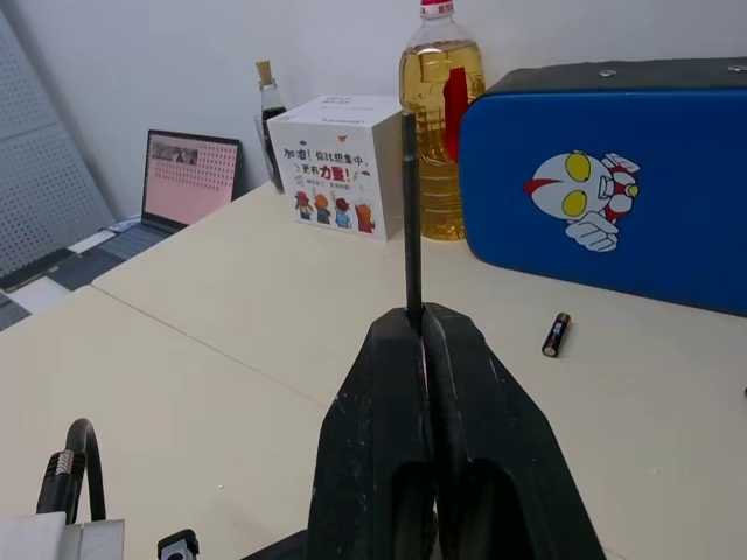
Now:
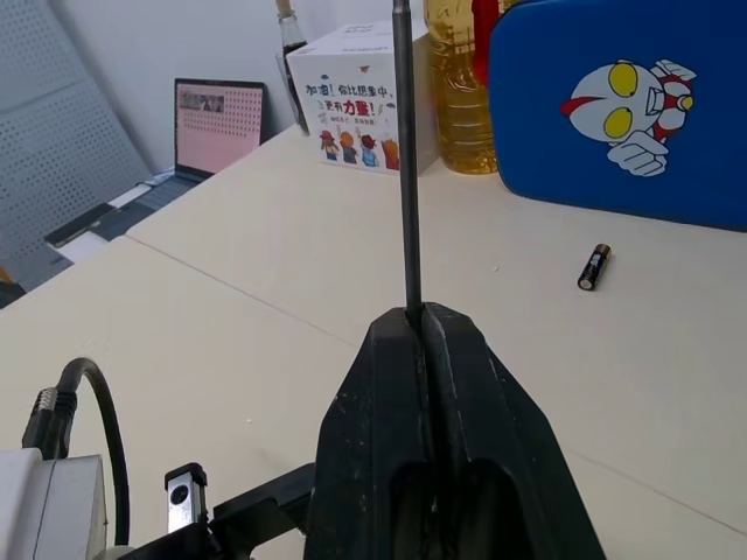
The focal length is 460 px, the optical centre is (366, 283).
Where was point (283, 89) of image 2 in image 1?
[259, 148]
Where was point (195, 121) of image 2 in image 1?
[167, 172]
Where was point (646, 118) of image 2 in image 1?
[598, 201]
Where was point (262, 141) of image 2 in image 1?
[234, 196]
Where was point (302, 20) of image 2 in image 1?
[282, 87]
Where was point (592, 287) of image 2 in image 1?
[555, 354]
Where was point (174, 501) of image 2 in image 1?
out of view
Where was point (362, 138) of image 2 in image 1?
[336, 201]
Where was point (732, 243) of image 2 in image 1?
[676, 315]
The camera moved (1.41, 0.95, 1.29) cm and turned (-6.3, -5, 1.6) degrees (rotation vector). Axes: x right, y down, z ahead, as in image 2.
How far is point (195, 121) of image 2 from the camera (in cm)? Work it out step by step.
Same point in image 1: (167, 172)
Lens distortion: small
Without the rotation = (167, 172) rotated by (6.3, 5, -1.6) degrees = (204, 127)
Shift in x = 204 - 195 = 9 px, too small to triangulate
Estimated depth ≈ 103.1 cm
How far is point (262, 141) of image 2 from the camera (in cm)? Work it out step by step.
Same point in image 1: (234, 196)
Lens distortion: small
Without the rotation = (234, 196) rotated by (6.3, 5, -1.6) degrees = (271, 148)
Shift in x = 271 - 262 = 9 px, too small to triangulate
Estimated depth ≈ 90.4 cm
